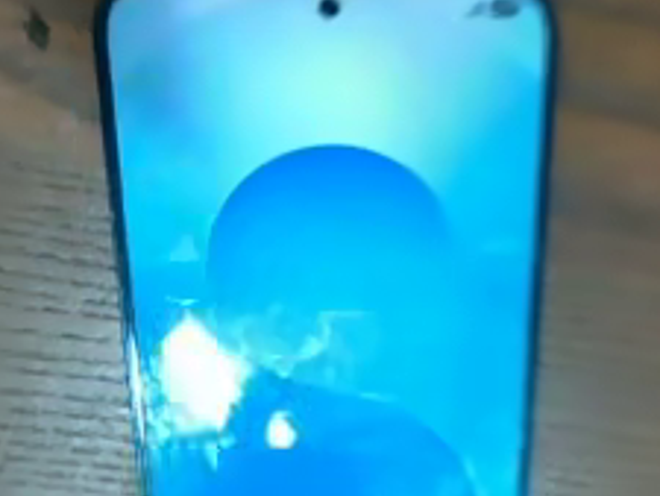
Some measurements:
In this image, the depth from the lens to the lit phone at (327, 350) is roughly 0.17 meters.
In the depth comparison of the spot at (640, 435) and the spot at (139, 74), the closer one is the spot at (139, 74).
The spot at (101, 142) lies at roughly 0.17 meters from the camera.
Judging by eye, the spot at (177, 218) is 0.17 meters from the camera.
